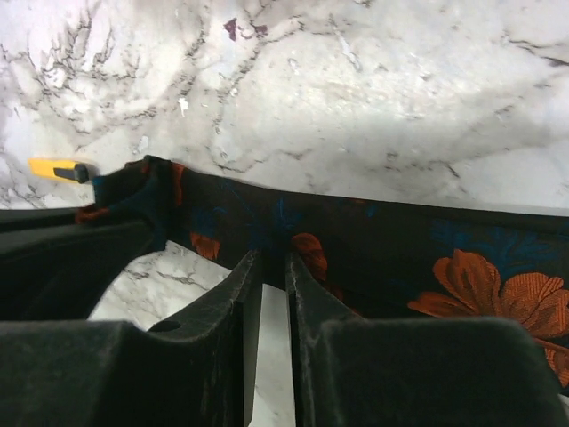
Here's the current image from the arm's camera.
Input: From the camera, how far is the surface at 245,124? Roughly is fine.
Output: The surface at 245,124 sits about 16 centimeters away.
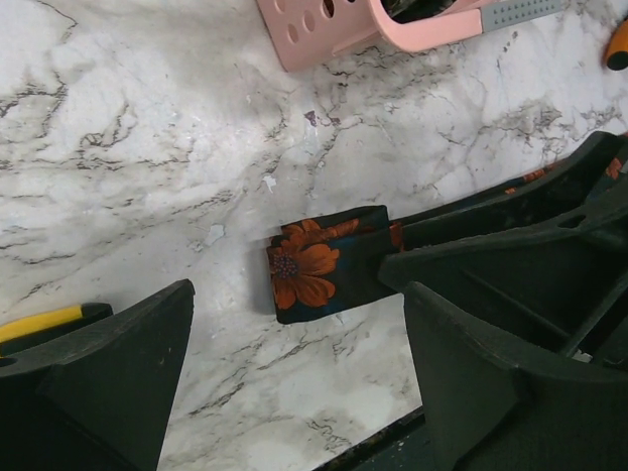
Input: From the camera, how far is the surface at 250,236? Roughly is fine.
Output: The surface at 250,236 sits about 21 centimeters away.
